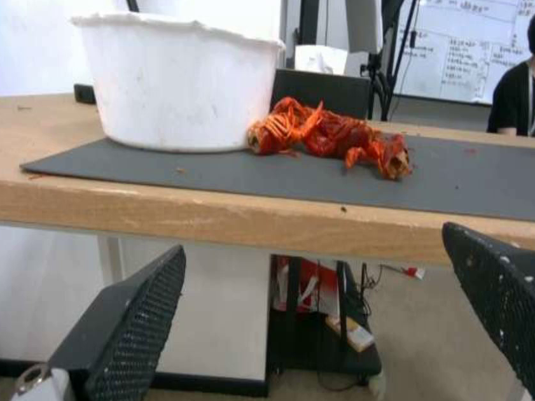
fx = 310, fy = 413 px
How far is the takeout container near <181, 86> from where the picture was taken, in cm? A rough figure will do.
I'd estimate 29 cm.

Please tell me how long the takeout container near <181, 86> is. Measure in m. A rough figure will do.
Best guess, 0.18 m.

